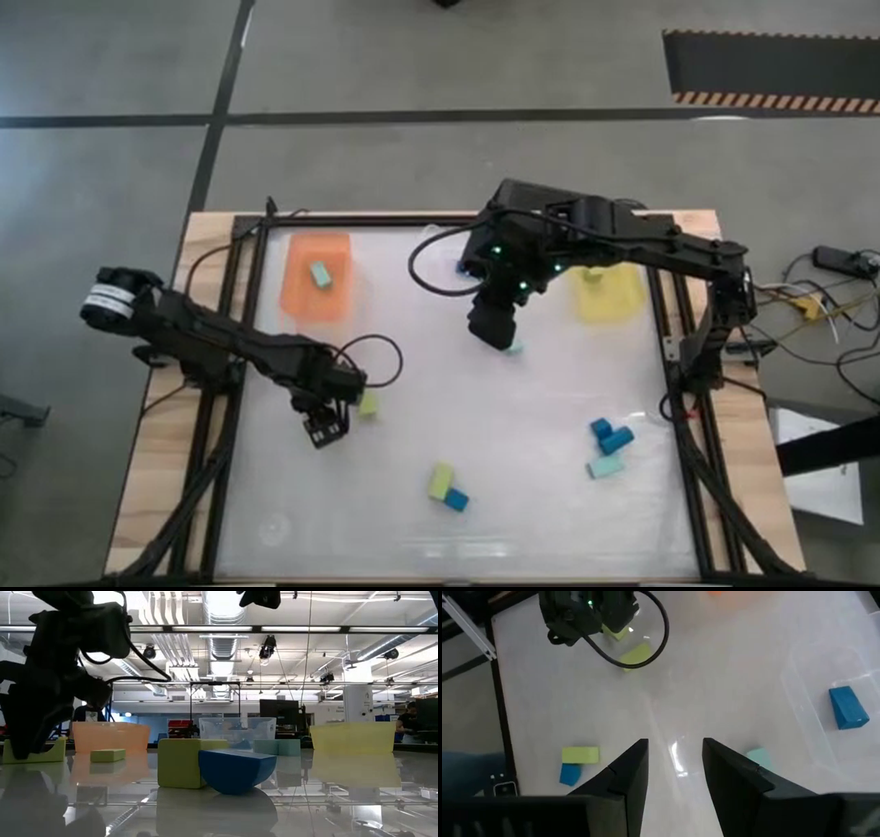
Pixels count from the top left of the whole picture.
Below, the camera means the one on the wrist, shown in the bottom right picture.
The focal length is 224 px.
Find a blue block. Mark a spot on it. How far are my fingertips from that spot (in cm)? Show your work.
Where the fingertips would meet: pixel (680, 751), depth: about 10.9 cm
Blue block: pixel (847, 706), depth: about 33.0 cm
Forward = object depth - fingertip depth = 33.0 - 10.9 = 22.1 cm
Right of the fingertips: about 27.3 cm
Down from the fingertips: about -3.0 cm
Total distance = sqrt(forward^2 + right^2 + down^2) = sqrt(22.1^2 + 27.3^2 + (-3.0)^2) = 35.3 cm
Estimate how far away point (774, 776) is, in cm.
6.9
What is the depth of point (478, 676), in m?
0.543
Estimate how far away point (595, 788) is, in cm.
6.1
